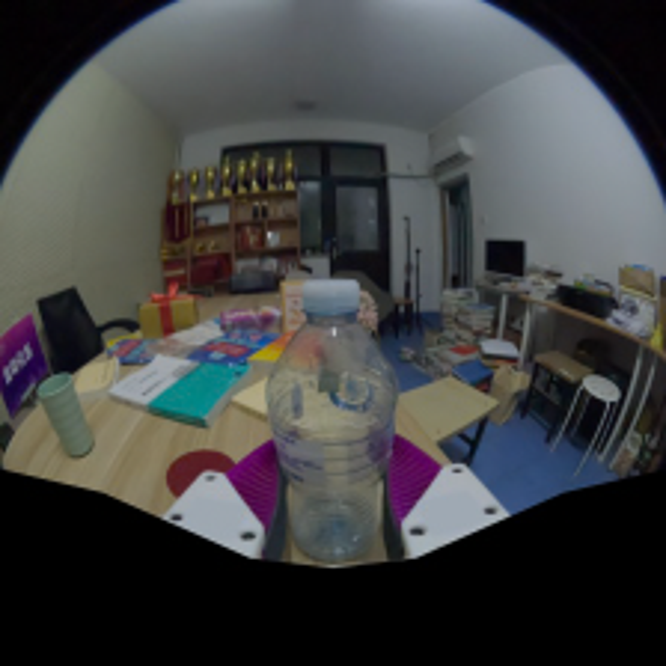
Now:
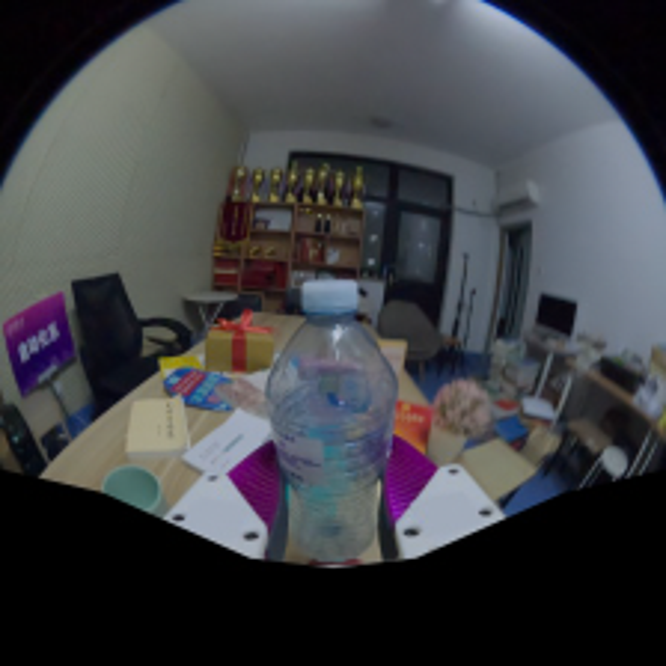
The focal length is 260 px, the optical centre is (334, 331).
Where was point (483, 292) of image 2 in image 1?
[429, 251]
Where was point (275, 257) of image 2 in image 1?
[218, 250]
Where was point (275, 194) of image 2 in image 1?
[211, 191]
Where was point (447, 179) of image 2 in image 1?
[379, 149]
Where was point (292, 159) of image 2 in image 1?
[225, 154]
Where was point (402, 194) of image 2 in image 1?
[335, 170]
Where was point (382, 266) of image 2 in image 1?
[323, 241]
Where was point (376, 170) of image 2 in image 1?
[306, 152]
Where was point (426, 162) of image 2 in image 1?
[356, 135]
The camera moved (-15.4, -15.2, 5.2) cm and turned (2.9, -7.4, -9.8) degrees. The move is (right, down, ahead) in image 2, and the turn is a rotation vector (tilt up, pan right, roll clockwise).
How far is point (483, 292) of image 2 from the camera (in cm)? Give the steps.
In image 1: (429, 251)
Lens distortion: too large to triangulate
Depth ≈ 353.9 cm
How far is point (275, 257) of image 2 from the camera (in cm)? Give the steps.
In image 1: (218, 250)
Lens distortion: too large to triangulate
Depth ≈ 319.1 cm
